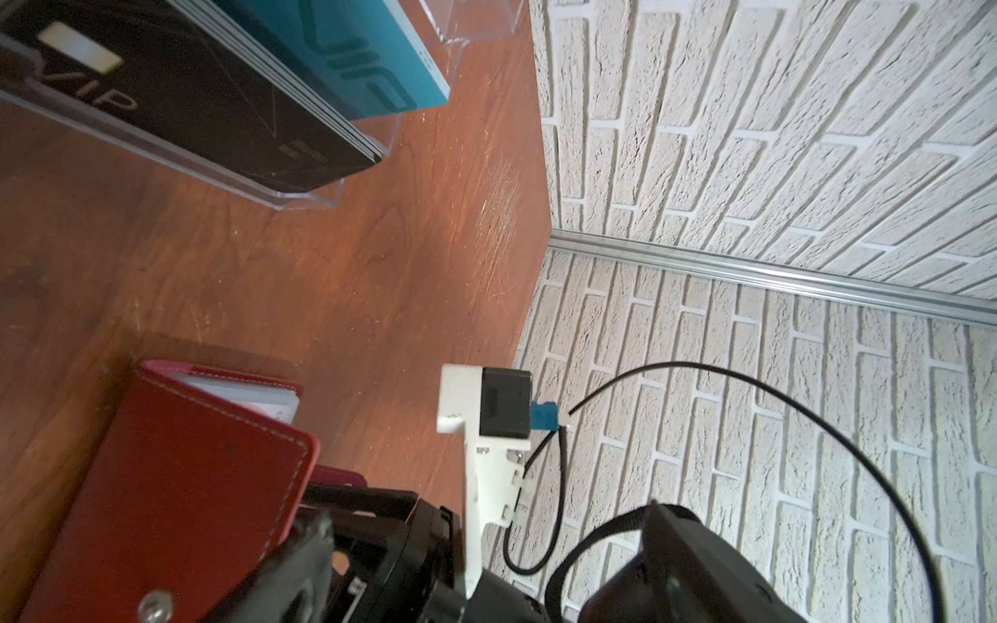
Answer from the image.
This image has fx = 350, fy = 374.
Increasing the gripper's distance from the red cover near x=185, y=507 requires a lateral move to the right.
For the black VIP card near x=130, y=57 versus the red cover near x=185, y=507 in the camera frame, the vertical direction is up.
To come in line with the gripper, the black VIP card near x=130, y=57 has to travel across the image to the right.
